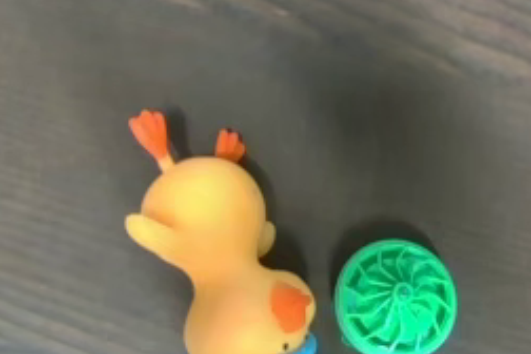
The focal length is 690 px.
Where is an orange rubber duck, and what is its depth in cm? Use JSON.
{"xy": [199, 226], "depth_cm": 26.8}
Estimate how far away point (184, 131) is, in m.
0.327
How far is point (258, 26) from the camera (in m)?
0.348
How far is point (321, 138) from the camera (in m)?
0.333
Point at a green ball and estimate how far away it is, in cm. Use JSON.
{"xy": [397, 300], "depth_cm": 28.1}
